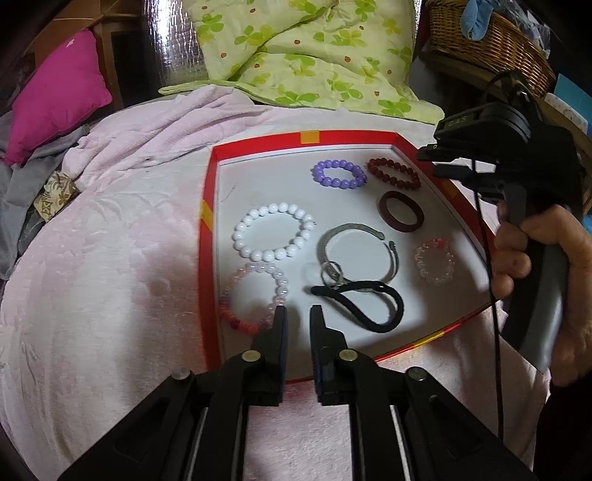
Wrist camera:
A straight line from the red-rimmed white tray at pixel (259, 143) to point (399, 273) would be 0.221 m long.
Relative to the camera, point (157, 378) sits at a depth of 0.118 m.
A string stretched from the silver cuff at pixel (359, 252) to point (398, 193) would measure 0.090 m.
Seen from the camera, of point (353, 191) and the red-rimmed white tray at pixel (259, 143) the further one is the red-rimmed white tray at pixel (259, 143).
From the lens, point (359, 253) is about 0.179 m away.
Measured from the camera, the silver cuff at pixel (359, 252) is 0.179 m away.
In this image, the depth of point (482, 262) is roughly 0.175 m.
Point (282, 241) sits 0.185 m from the camera.
